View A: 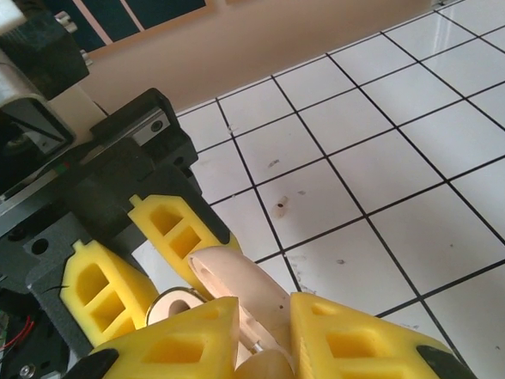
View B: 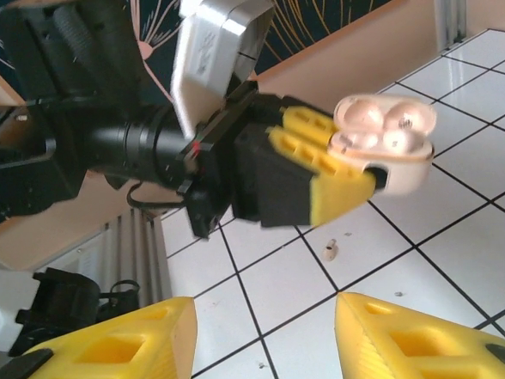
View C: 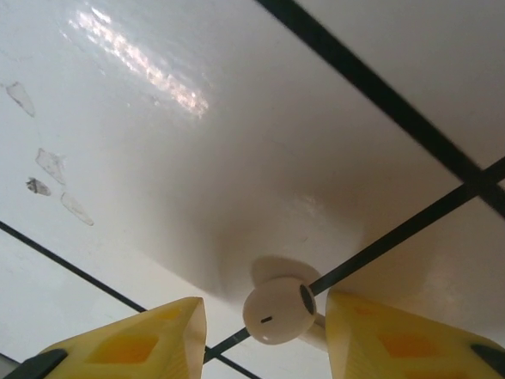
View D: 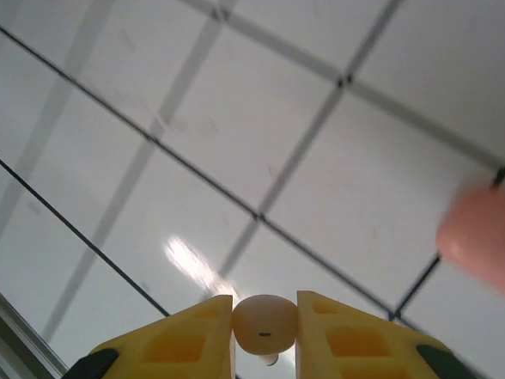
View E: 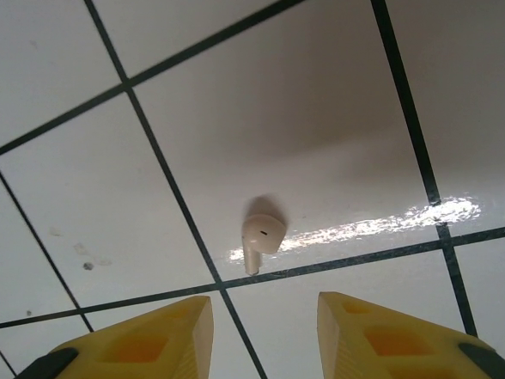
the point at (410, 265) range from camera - 13 cm
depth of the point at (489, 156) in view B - 42 cm
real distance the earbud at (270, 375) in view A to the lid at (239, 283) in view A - 3 cm
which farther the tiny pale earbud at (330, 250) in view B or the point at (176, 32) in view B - the point at (176, 32) in view B
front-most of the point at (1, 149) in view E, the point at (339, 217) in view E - the point at (339, 217) in view E
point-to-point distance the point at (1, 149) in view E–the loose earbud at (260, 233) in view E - 15 cm
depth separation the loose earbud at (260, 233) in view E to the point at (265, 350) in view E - 3 cm
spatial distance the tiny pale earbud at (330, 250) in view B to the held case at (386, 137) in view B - 25 cm
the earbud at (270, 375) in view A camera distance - 8 cm
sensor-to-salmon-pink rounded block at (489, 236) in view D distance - 16 cm
